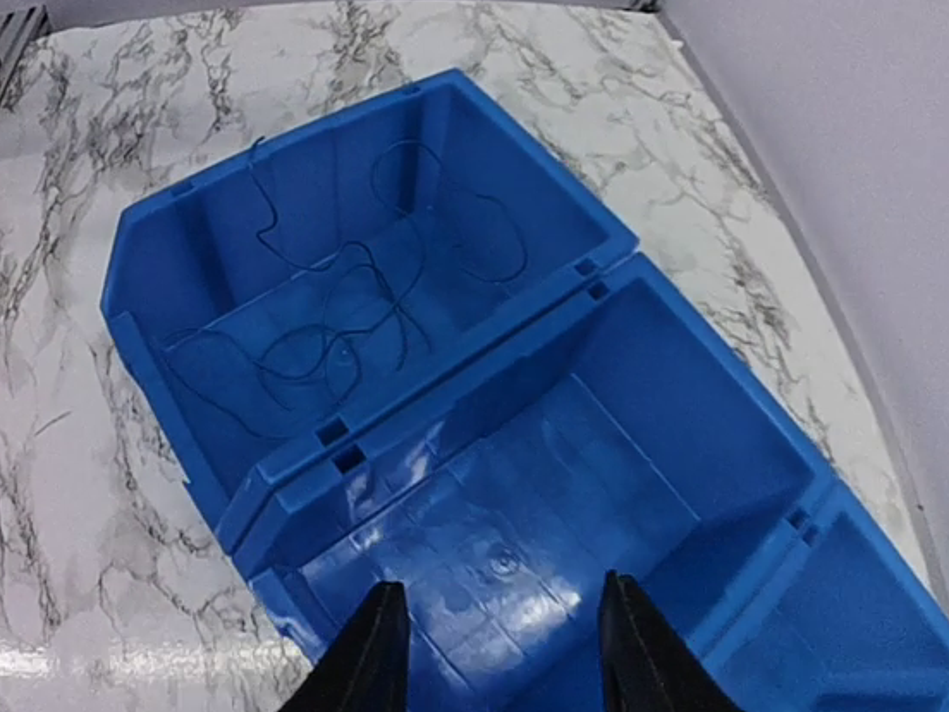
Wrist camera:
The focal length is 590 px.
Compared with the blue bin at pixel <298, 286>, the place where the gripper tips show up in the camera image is lower.
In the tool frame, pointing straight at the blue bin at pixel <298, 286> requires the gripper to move down.
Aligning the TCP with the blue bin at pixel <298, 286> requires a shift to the left.
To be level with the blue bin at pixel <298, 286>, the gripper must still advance 26.6 cm.
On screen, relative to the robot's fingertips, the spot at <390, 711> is lower.
